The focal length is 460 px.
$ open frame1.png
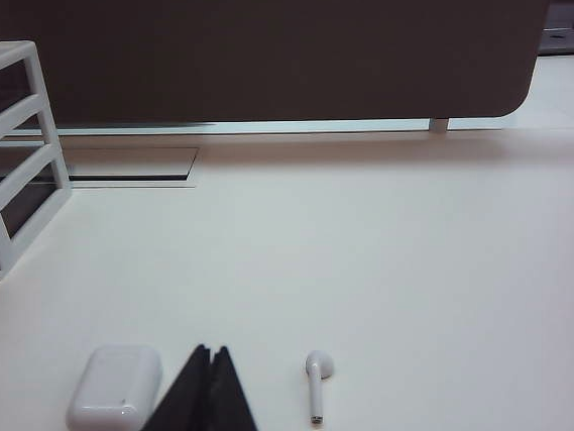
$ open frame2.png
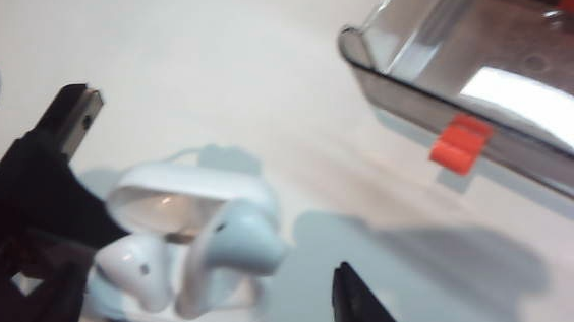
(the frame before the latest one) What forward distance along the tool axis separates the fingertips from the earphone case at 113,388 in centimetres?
9.4 cm in the pointing direction.

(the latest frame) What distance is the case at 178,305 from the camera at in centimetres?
It's about 10.3 cm away.

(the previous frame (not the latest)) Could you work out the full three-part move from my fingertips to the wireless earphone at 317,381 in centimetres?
4.2 cm to the right, 15.5 cm down and 10.9 cm forward.

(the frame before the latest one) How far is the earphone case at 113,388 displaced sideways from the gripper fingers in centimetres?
I'd say 7.1 cm to the left.

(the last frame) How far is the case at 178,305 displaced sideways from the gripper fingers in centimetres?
Looks like 0.8 cm to the left.

